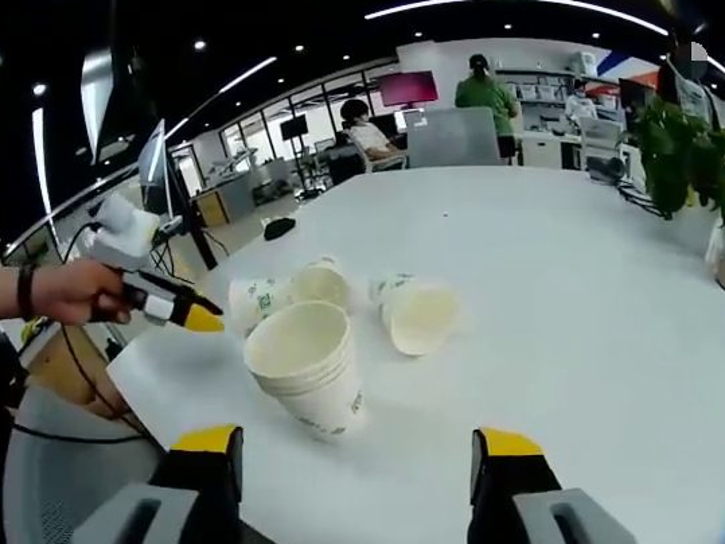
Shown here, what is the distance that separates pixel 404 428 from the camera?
0.667ft

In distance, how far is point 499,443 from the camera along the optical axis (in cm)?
8.2

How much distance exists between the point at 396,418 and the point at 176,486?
0.194 meters

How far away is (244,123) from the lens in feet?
15.967

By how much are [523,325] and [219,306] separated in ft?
1.556

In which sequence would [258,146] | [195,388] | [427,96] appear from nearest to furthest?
1. [195,388]
2. [427,96]
3. [258,146]

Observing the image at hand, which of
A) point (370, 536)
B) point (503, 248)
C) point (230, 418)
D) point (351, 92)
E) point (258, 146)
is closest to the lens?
point (370, 536)

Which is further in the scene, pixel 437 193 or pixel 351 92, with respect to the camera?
pixel 351 92

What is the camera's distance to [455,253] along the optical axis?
1.406 ft

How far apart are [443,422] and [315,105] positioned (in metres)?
5.542

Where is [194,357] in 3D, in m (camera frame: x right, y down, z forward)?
(-0.245, 0.120, 0.347)

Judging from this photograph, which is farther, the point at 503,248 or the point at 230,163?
the point at 230,163

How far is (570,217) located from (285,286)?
0.552 m

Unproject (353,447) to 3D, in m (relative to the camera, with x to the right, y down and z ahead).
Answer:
(-0.007, 0.140, 0.197)

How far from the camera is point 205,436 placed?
0.263 feet

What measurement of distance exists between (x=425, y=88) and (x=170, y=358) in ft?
10.086

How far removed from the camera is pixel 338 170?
3.891m

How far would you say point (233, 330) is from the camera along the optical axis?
38.5 centimetres

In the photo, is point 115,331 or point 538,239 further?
point 115,331

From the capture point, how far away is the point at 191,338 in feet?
1.287

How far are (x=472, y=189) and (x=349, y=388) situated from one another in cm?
68.3

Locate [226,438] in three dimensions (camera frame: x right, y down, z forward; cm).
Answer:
(-5.0, 6.0, 8.2)

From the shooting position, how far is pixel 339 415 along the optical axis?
0.187 meters
